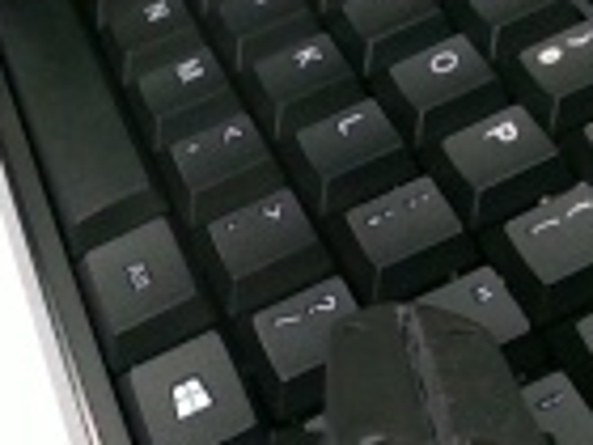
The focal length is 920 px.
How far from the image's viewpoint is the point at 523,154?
5.48 inches

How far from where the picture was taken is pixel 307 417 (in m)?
0.125

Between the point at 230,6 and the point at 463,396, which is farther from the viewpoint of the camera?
the point at 230,6

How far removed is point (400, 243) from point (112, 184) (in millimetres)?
51

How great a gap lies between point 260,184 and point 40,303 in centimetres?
4.7

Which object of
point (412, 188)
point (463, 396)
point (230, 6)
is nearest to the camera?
point (463, 396)

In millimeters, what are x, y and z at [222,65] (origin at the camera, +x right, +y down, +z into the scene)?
(-14, -29, 175)

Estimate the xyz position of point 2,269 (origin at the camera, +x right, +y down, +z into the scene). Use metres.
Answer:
(-0.054, 0.009, 0.170)

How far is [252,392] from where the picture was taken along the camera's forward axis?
0.424 feet

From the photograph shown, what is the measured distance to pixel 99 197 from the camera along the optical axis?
0.504ft

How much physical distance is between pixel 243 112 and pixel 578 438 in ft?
0.254

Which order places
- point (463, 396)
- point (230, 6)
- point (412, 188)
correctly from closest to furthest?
point (463, 396) < point (412, 188) < point (230, 6)

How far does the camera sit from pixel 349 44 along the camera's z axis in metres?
0.166

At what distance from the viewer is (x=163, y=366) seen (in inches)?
5.17

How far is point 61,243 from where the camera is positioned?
0.154m

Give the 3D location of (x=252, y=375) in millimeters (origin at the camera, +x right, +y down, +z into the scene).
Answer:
(-6, 22, 133)

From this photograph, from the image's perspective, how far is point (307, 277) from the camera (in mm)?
138

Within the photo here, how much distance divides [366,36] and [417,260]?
0.156 feet

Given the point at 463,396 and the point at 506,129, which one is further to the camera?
the point at 506,129

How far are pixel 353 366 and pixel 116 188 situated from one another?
0.083 metres

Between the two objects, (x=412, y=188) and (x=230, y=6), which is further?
(x=230, y=6)

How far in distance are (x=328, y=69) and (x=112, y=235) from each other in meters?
0.046

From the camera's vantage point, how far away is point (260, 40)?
0.552 ft
